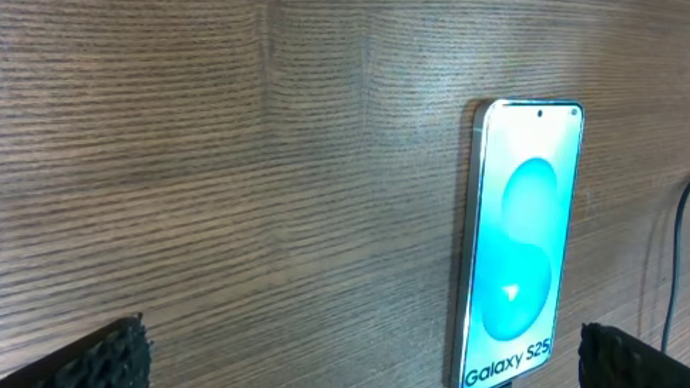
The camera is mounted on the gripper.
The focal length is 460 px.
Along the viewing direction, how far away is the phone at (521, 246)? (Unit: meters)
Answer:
0.216 meters or so.
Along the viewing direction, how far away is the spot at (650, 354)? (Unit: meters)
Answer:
0.077 meters or so.
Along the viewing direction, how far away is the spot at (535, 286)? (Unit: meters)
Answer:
0.228 meters or so.
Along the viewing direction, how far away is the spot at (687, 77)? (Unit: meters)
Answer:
0.285 meters or so.
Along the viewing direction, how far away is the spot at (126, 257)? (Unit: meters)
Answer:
0.137 meters or so.
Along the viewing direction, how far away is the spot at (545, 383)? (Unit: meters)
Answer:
0.274 meters or so.
